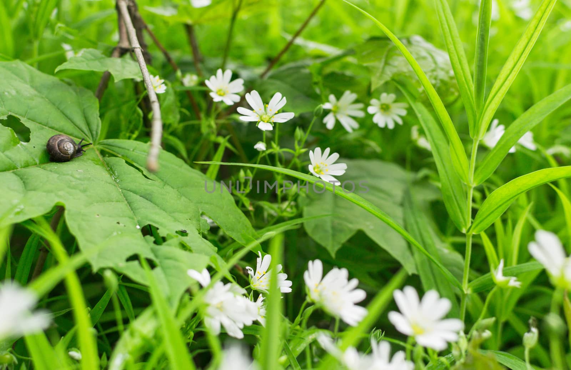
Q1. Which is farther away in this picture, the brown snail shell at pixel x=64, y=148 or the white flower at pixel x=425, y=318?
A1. brown snail shell

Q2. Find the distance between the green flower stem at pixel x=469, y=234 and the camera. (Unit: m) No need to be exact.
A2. 0.23

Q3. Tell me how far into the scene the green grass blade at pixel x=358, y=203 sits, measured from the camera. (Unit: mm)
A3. 219

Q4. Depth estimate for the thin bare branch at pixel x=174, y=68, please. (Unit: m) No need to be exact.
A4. 0.32

